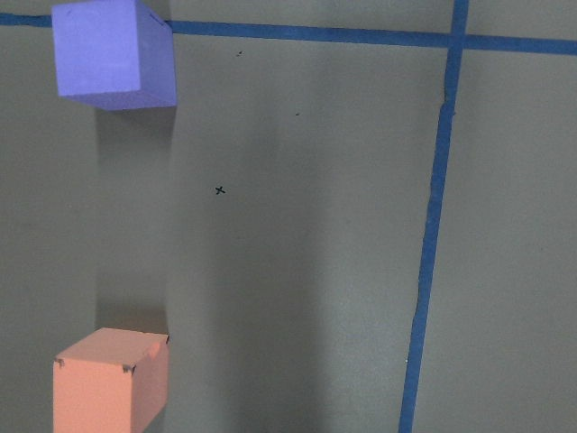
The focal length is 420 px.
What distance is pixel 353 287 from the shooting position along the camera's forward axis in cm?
32.3

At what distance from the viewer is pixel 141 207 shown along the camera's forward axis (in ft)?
1.115

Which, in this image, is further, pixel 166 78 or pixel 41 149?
pixel 41 149

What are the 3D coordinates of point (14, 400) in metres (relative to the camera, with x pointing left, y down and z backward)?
(0.246, 0.166, -0.371)

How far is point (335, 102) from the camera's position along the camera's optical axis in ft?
1.027

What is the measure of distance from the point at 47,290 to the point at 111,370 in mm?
117

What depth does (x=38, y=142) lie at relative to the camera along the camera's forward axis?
0.347 metres

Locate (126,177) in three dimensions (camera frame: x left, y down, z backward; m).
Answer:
(0.133, -0.031, -0.339)

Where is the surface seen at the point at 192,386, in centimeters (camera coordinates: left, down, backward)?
(8.1, 14.3, -34.8)

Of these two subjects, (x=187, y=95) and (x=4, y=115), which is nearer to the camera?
(x=187, y=95)

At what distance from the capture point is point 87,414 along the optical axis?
29.2 cm

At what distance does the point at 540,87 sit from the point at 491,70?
0.035 meters

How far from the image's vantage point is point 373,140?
31.2 cm

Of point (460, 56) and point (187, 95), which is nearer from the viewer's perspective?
point (460, 56)

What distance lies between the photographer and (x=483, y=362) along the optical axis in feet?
1.037

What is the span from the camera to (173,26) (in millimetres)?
323

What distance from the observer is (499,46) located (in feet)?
0.968

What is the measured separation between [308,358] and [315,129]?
7.11 inches

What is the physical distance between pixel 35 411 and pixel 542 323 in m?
0.429

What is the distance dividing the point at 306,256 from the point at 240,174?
0.271 feet

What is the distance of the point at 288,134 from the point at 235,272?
117 mm
